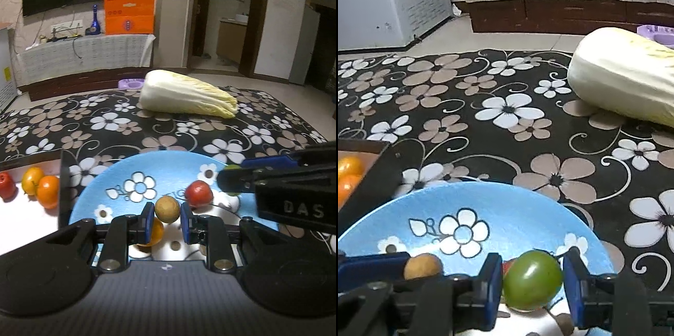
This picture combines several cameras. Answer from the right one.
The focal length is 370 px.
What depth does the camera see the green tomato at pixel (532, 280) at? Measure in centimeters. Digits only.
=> 13.2
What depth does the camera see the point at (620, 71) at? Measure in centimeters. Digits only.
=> 32.6
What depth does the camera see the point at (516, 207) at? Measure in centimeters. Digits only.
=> 26.3
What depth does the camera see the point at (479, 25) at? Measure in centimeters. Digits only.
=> 192.5
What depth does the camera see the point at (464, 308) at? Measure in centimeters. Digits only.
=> 9.3
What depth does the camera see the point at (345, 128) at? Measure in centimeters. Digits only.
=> 44.8
